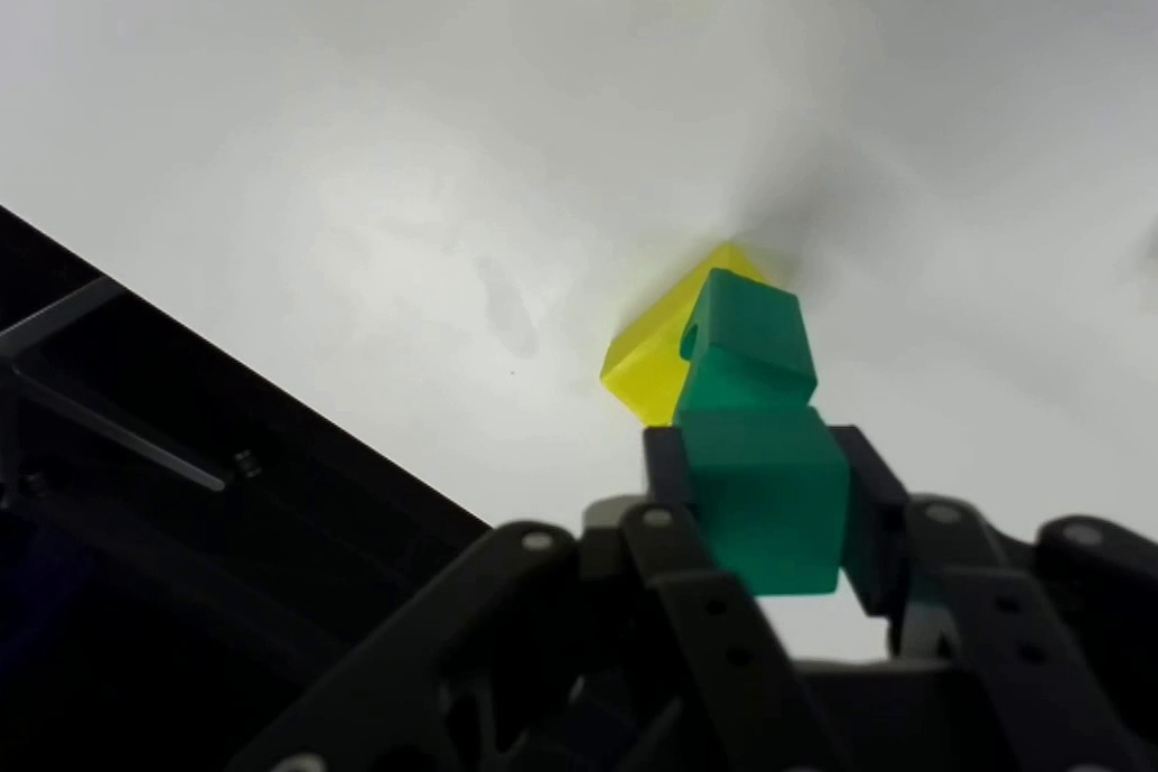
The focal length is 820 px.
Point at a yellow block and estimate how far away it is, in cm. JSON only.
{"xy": [643, 366], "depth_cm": 27.4}
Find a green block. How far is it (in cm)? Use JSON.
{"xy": [767, 462], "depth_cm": 14.8}
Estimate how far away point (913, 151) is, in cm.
26.1
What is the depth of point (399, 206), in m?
0.291
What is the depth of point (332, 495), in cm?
126.9
